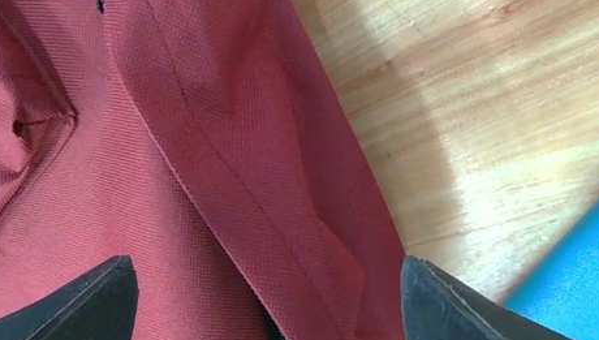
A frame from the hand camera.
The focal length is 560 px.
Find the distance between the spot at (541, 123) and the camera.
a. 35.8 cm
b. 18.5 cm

b.

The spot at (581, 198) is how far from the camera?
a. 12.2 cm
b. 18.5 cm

b.

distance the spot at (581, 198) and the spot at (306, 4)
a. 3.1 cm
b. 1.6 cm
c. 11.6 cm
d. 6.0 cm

c.

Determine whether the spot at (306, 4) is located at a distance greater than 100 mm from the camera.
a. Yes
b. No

a.

